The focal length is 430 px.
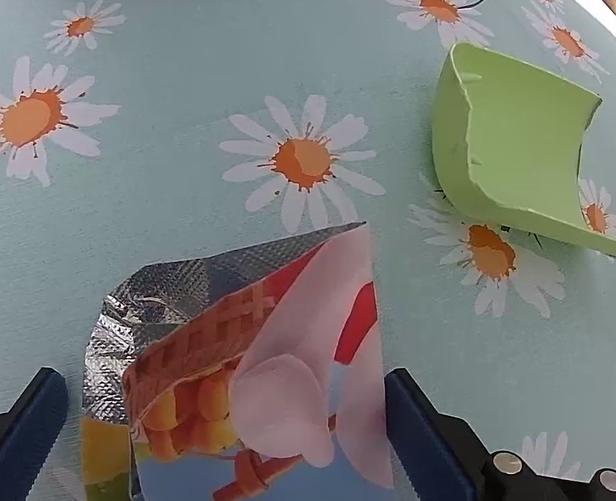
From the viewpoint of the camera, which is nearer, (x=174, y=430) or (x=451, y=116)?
(x=174, y=430)

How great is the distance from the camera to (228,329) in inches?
3.40

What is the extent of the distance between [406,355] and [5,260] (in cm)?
13.2

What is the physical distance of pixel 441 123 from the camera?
137mm

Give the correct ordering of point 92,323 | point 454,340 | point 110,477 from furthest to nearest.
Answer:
point 454,340 > point 92,323 > point 110,477

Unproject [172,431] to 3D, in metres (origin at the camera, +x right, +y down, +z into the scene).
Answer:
(-0.028, 0.039, 0.081)

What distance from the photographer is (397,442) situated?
0.101 metres

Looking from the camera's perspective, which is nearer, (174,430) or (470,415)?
(174,430)

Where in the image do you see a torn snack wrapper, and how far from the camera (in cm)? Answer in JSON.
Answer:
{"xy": [236, 405], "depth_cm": 8.5}

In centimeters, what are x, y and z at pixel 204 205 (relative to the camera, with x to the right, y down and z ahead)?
(-3.2, -1.4, 13.1)

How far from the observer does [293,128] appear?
147mm

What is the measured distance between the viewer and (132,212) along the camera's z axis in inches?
4.93

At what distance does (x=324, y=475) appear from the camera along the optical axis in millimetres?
90

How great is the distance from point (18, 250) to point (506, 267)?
0.558 ft

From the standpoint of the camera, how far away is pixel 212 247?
0.126 meters

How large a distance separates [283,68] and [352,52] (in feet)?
0.108

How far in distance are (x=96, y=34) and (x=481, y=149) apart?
0.539ft

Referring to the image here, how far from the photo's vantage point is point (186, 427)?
8.2 centimetres
